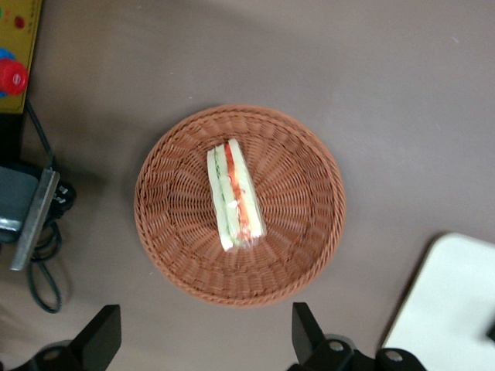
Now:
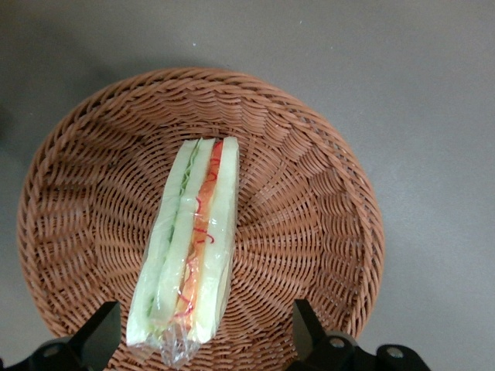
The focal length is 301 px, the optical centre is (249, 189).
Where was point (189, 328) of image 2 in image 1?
[250, 231]
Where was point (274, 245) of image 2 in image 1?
[280, 189]
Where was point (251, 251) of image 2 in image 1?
[268, 198]
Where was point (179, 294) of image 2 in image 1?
[239, 220]
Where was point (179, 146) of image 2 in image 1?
[205, 155]
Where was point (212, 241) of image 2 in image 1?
[244, 191]
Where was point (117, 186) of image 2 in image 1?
[179, 193]
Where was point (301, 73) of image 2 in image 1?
[255, 88]
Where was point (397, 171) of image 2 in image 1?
[332, 120]
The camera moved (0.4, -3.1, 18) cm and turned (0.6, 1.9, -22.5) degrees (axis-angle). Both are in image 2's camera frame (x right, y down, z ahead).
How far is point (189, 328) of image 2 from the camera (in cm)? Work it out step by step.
Match in image 1: (250, 231)
Lens distortion: small
With the camera's turn undone = (250, 231) rotated by (-0.6, -1.9, 22.5) degrees = (223, 229)
Disparity in y = 229 − 328 = -99 px
Pixels from centre = 229 − 189 = 40 px
Depth = (focal length × move down − pixels from centre × move ahead) ÷ disparity = (301 × (-3.1) − 40 × 18) ÷ (-99) = (-933.1 − 720) ÷ (-99) = -1653.1 ÷ (-99) = 16.7 cm
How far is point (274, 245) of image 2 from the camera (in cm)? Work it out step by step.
Match in image 1: (280, 189)
Lens distortion: small
With the camera's turn undone = (280, 189) rotated by (-0.6, -1.9, 22.5) degrees = (267, 202)
Disparity in y = 202 − 245 = -43 px
Pixels from centre = 202 − 189 = 13 px
Depth = (focal length × move down − pixels from centre × move ahead) ÷ disparity = (301 × (-3.1) − 13 × 18) ÷ (-43) = (-933.1 − 234) ÷ (-43) = -1167.1 ÷ (-43) = 27.1 cm
